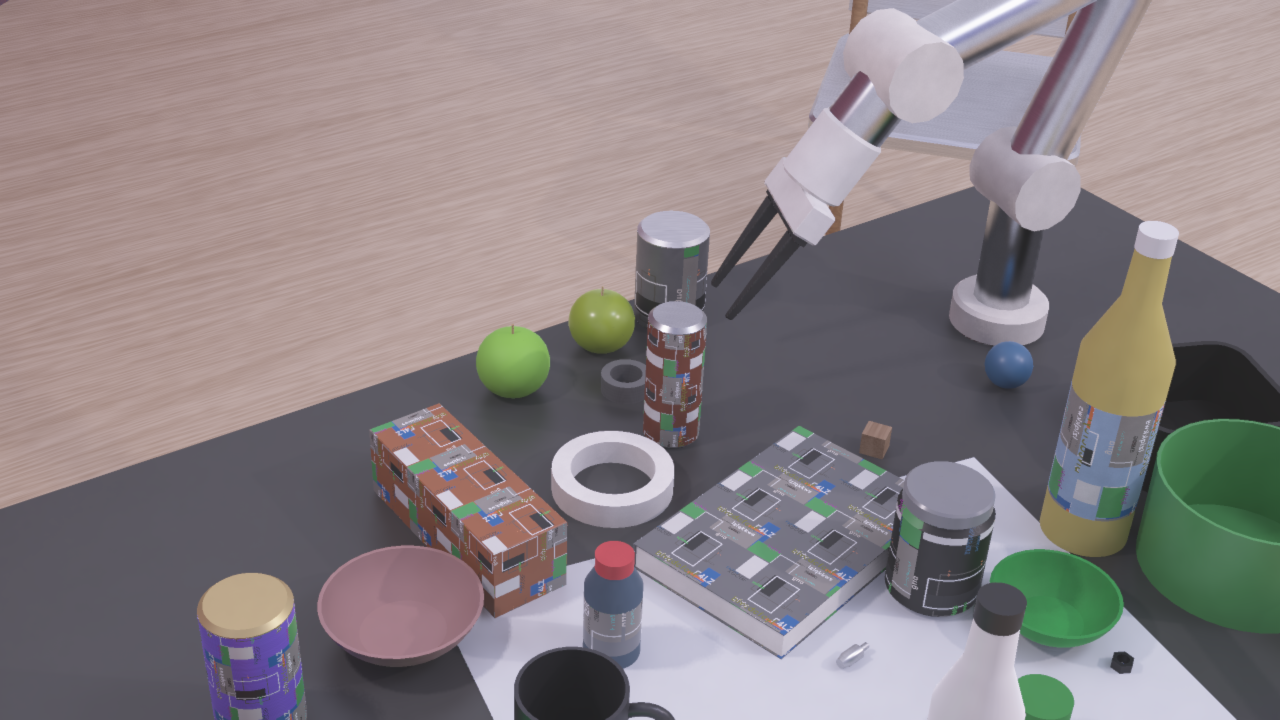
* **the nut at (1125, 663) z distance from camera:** 1.2 m.
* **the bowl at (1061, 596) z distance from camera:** 1.3 m.
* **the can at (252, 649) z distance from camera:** 1.1 m.
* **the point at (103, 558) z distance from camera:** 1.3 m.
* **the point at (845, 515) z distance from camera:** 1.3 m.
